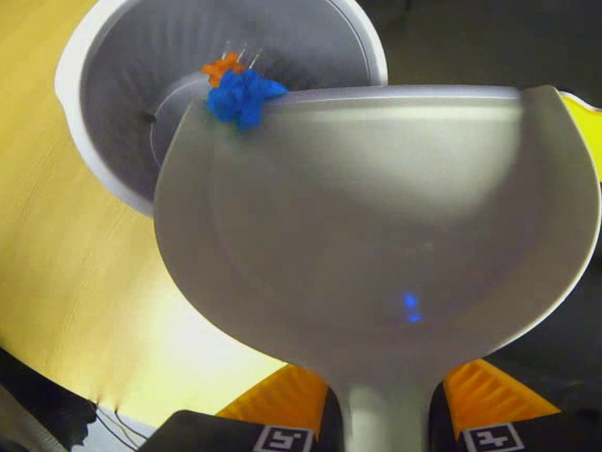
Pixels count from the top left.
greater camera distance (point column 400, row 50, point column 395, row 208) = Point column 400, row 50.
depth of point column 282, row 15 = 26.2 cm.
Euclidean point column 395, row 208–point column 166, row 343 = 41.9 cm.
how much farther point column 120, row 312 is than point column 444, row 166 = 25.4 cm.
